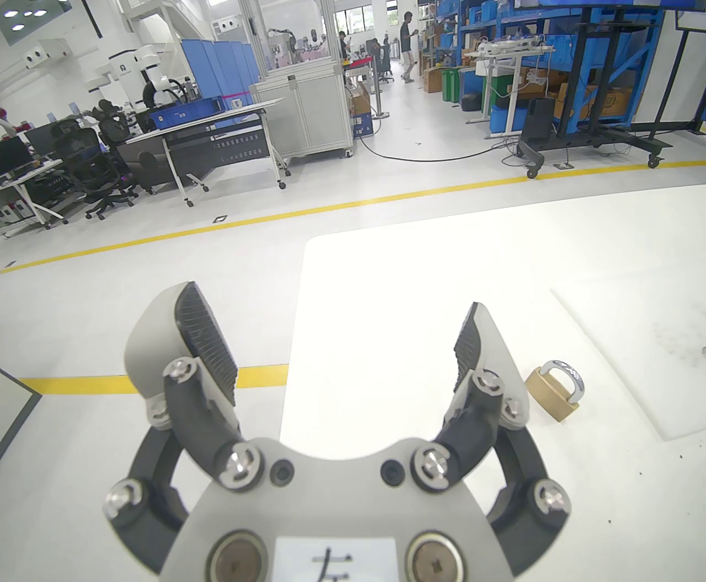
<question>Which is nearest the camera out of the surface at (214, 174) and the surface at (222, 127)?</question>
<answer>The surface at (222, 127)</answer>
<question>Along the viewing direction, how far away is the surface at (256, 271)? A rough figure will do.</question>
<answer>1.7 m</answer>
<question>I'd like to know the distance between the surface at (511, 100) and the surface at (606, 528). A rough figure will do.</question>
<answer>3.0 m</answer>
